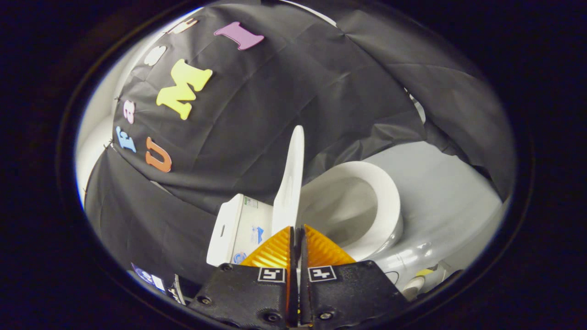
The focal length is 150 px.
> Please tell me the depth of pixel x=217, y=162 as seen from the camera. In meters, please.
0.965
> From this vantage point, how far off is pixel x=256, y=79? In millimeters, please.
660
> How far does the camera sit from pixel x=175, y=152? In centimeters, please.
82.4
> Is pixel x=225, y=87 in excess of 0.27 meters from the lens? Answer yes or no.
yes
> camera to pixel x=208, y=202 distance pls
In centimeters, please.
116.4
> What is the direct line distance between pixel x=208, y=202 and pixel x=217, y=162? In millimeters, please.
532
